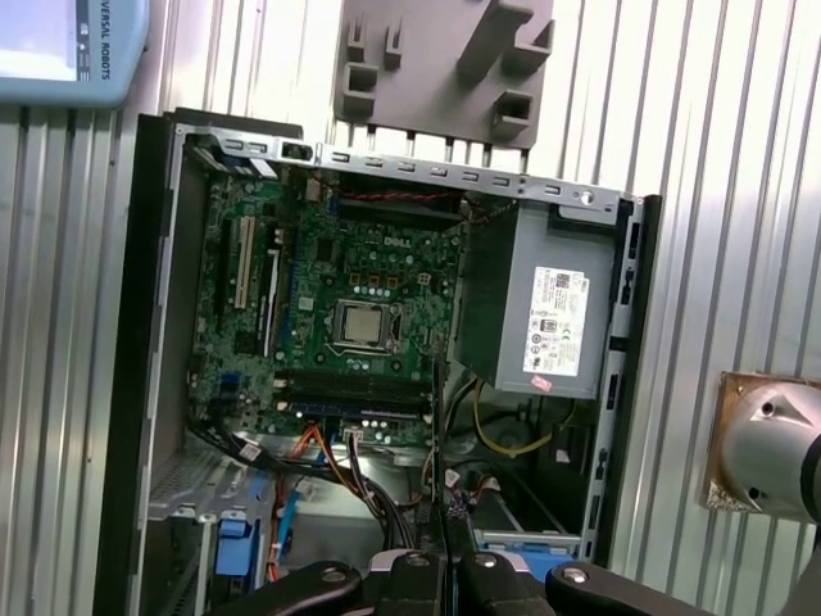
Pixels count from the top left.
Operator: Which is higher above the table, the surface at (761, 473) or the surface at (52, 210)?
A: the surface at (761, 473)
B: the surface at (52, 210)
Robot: A: the surface at (761, 473)
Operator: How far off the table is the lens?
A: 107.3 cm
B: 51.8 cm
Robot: B: 51.8 cm
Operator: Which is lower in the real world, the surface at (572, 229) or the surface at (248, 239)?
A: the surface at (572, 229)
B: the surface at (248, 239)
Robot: B: the surface at (248, 239)
